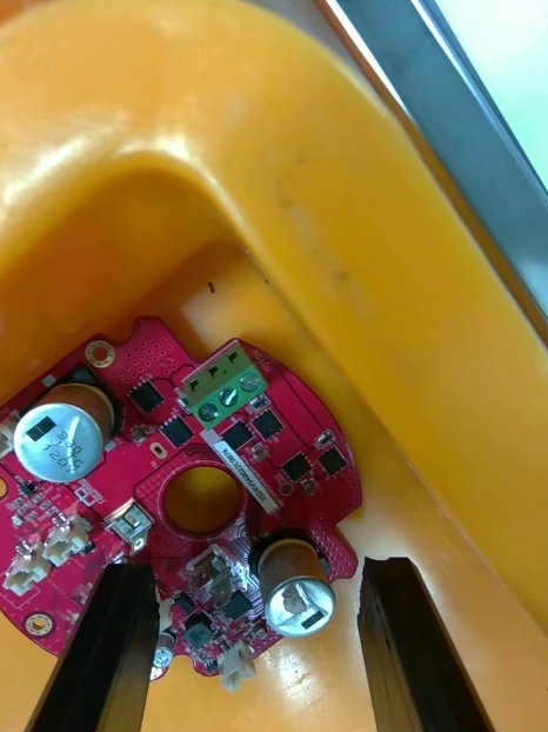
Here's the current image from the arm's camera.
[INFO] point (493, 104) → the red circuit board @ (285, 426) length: 8.4 centimetres
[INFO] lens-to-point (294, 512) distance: 11.7 centimetres
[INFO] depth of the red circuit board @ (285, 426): 11.2 centimetres
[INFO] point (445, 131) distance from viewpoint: 9.7 centimetres
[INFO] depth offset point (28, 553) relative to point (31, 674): -2.8 centimetres
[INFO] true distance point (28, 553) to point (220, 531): 4.5 centimetres
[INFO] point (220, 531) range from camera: 11.6 centimetres
